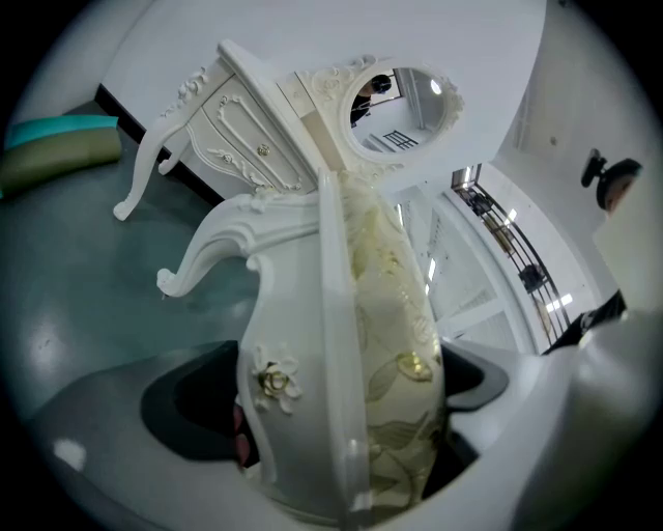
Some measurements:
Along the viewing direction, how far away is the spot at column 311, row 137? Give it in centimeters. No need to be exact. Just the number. 56
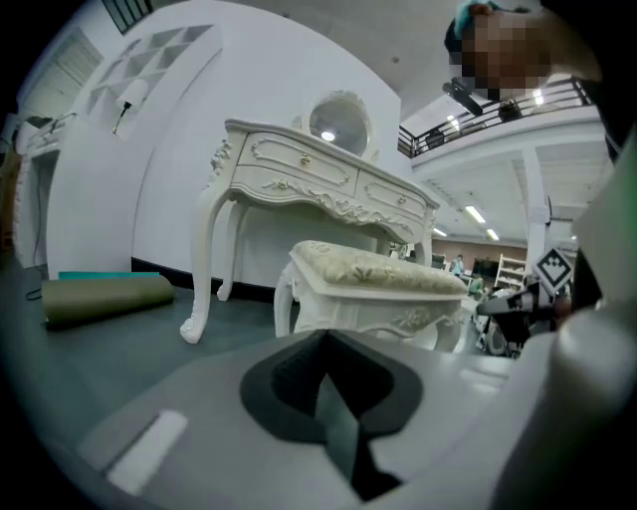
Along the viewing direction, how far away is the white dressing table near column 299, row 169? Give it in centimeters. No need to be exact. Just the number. 42
